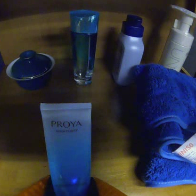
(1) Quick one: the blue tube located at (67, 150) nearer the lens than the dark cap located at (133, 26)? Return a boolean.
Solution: true
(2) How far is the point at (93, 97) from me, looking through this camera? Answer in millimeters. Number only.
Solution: 239
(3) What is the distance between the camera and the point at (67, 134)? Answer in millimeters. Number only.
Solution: 96
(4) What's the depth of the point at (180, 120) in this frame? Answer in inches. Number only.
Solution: 5.1
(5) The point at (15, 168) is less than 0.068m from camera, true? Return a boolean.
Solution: false
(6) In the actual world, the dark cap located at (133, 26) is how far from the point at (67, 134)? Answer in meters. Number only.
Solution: 0.175
